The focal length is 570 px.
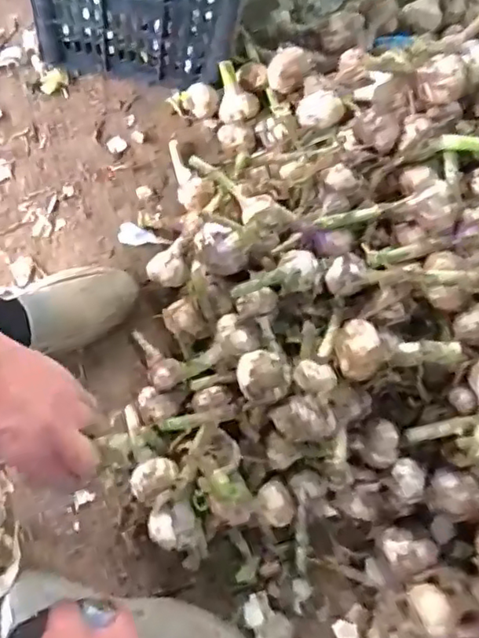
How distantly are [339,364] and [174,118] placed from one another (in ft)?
1.472

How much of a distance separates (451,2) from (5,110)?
72.6 cm

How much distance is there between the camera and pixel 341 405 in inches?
27.06

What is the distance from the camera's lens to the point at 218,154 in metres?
0.838

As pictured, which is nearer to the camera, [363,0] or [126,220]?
[126,220]

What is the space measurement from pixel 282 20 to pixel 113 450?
73.0 cm

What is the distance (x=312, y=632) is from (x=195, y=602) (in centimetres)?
13.7

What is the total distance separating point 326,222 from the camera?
2.298 ft

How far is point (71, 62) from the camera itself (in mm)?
817

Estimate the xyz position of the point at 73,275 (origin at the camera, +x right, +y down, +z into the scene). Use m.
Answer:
(-0.224, -0.062, 0.724)

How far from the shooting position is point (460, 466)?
2.322 feet

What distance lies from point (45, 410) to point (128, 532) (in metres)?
0.364

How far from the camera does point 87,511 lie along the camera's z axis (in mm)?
707

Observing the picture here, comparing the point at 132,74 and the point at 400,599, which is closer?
the point at 400,599

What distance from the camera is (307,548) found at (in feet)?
2.448

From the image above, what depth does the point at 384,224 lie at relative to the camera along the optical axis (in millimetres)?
752

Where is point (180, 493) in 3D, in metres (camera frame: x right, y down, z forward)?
(-0.077, 0.188, 0.683)

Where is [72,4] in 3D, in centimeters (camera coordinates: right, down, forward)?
(-23.2, -43.9, 70.5)

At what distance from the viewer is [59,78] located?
0.821 meters

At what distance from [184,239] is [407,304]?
27.7cm

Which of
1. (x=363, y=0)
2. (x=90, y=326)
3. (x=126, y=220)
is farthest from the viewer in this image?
(x=363, y=0)

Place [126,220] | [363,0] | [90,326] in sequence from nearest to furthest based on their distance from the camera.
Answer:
[90,326] → [126,220] → [363,0]
